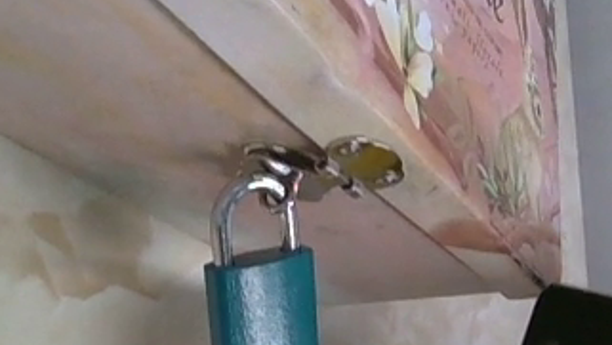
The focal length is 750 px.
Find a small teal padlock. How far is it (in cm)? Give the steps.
Position in the image: (262, 290)
Edge pixels: (206, 280), (313, 269)
Apparent size = sqrt((313 - 206)^2 + (280 - 269)^2) = 108 px
True size ≈ 2.4 cm
Distance = focal length * true size / apparent size = 750 * 2.4 / 108 = 16.7 cm
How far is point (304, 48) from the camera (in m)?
0.12
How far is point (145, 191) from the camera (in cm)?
18.8
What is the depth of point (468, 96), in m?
0.19
